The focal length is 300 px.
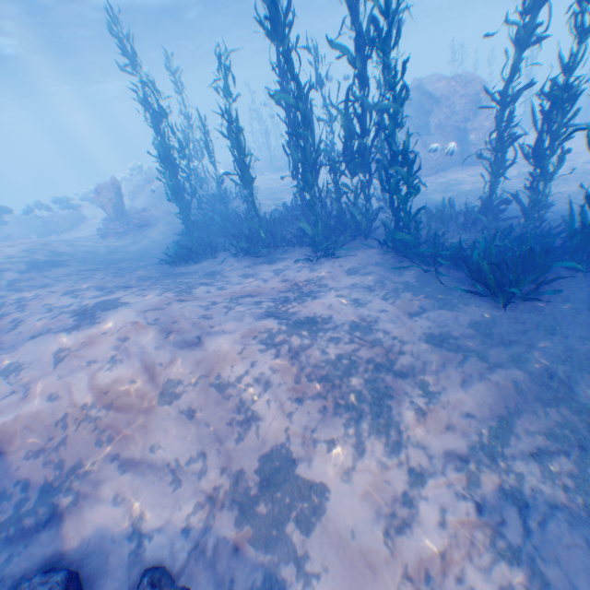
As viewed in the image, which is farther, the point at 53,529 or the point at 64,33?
the point at 64,33

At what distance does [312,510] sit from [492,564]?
2048mm

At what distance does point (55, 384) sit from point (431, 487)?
588cm

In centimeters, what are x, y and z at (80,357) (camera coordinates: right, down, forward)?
(-374, 109, 514)

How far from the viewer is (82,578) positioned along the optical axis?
142 inches

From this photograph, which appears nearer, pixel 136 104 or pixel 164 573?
pixel 164 573

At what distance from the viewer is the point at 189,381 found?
485 centimetres

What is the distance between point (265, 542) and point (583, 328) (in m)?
6.04

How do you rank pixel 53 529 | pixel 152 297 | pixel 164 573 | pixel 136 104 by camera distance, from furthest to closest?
1. pixel 136 104
2. pixel 152 297
3. pixel 53 529
4. pixel 164 573

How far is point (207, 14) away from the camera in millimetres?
24641

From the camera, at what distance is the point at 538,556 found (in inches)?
130

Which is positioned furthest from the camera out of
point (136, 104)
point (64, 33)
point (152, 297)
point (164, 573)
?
point (136, 104)

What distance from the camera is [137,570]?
363 cm

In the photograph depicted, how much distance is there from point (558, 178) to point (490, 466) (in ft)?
43.0

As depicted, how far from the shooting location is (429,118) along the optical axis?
16078mm

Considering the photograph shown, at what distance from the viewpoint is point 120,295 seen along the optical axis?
7.24 metres

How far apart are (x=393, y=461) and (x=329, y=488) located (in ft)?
3.05

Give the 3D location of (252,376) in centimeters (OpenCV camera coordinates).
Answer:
(-72, 136, 493)

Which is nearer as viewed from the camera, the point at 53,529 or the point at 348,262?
the point at 53,529

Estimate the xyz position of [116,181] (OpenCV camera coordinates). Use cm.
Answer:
(-992, -633, 1641)

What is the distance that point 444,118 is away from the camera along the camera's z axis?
623 inches

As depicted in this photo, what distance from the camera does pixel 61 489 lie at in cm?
407

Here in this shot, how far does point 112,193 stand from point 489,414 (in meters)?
19.0
